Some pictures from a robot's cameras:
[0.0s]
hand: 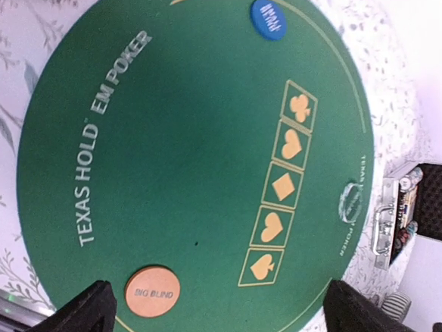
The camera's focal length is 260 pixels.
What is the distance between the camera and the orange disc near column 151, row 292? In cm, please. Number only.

19.4

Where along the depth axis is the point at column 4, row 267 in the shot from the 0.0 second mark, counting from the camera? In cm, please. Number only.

13.0

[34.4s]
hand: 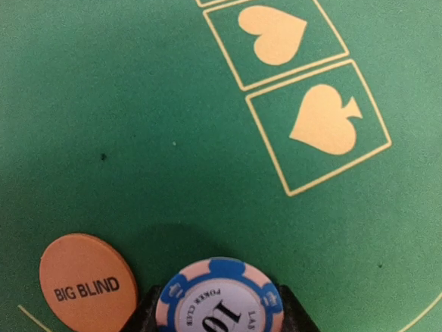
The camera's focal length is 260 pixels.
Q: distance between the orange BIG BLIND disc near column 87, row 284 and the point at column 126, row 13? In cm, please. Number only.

12.2

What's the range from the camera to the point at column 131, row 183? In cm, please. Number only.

9.7

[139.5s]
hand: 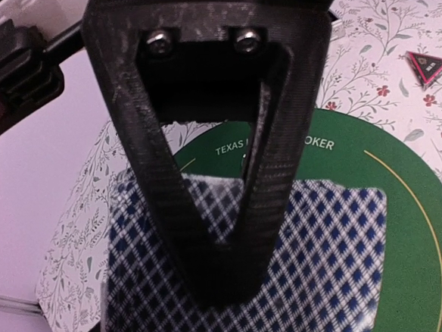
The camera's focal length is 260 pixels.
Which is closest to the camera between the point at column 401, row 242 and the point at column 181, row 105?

point at column 181, row 105

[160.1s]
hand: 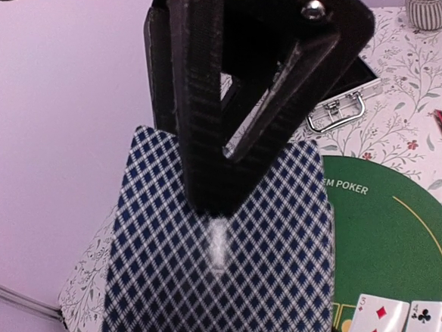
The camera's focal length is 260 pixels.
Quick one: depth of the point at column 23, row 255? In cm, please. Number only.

47.5

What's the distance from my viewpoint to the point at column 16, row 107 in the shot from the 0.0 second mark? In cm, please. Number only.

13.2

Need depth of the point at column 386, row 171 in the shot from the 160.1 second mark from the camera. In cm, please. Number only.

30.5

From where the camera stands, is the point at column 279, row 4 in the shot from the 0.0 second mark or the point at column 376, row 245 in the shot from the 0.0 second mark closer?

point at column 279, row 4 in the shot from the 0.0 second mark

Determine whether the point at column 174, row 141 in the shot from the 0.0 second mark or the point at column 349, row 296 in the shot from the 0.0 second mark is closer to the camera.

point at column 349, row 296 in the shot from the 0.0 second mark

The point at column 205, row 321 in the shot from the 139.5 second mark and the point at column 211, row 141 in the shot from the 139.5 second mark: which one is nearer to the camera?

point at column 205, row 321 in the shot from the 139.5 second mark

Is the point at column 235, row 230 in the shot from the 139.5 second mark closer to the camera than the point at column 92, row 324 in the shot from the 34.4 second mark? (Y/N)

Y

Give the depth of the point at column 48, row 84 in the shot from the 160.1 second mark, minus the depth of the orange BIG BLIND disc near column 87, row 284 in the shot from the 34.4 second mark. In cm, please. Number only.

37.3

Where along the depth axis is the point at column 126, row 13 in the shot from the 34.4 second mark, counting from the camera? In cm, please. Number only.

10.1

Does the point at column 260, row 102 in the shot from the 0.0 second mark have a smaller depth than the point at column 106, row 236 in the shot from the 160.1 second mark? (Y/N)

Y

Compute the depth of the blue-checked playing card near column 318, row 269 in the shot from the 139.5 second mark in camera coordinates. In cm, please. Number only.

6.5

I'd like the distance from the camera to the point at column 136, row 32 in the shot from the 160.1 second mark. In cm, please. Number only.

57.5

